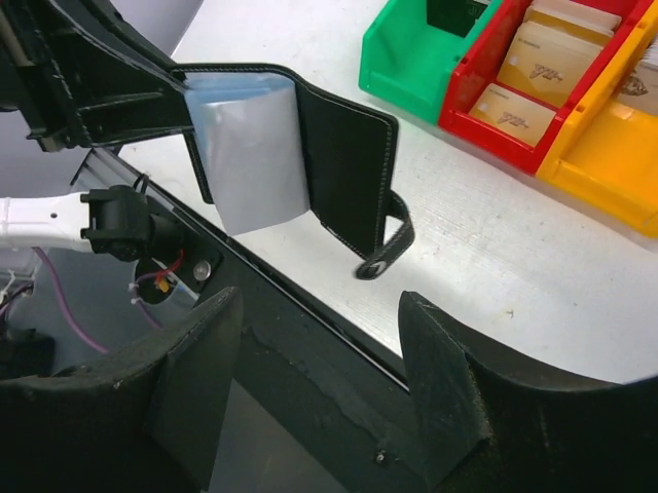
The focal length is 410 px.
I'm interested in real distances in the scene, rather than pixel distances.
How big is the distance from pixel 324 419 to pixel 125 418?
1.526 ft

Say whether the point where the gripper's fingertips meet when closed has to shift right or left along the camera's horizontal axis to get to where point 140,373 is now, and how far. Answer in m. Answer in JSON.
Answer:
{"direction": "left", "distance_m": 0.030}

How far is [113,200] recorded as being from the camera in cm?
50.6

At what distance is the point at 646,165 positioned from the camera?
0.399 m

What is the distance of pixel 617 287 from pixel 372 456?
0.314 m

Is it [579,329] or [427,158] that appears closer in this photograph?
[579,329]

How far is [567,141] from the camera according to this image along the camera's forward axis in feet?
1.220

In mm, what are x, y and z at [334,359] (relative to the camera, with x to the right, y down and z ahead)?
(9, 141, 497)

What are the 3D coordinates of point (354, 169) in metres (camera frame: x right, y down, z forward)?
(0.014, -0.039, 0.213)

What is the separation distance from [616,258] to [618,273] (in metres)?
0.015

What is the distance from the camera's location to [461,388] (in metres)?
0.083

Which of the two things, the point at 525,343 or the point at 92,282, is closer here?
the point at 525,343

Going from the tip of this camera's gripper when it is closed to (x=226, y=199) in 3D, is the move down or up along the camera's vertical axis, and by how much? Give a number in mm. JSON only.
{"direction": "up", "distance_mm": 48}

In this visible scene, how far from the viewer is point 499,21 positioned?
0.408 metres

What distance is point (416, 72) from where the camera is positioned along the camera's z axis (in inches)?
20.44

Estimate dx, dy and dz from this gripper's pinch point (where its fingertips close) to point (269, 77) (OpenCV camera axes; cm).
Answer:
(-2.9, -11.3, 7.7)

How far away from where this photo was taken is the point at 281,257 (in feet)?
1.814

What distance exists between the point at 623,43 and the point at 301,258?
1.317 ft

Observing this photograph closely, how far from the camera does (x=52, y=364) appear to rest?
0.696m

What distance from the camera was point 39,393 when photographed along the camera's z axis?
0.044 m

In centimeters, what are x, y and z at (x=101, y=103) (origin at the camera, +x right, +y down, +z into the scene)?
(-13.1, -8.2, 23.3)

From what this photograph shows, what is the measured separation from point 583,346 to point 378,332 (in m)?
0.210

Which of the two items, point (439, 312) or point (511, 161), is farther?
point (511, 161)

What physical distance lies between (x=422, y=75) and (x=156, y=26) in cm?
52.1

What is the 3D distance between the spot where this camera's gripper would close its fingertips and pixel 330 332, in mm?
368

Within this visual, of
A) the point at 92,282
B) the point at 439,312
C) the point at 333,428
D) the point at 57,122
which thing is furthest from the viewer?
the point at 92,282

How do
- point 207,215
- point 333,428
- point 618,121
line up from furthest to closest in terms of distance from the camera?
1. point 207,215
2. point 333,428
3. point 618,121
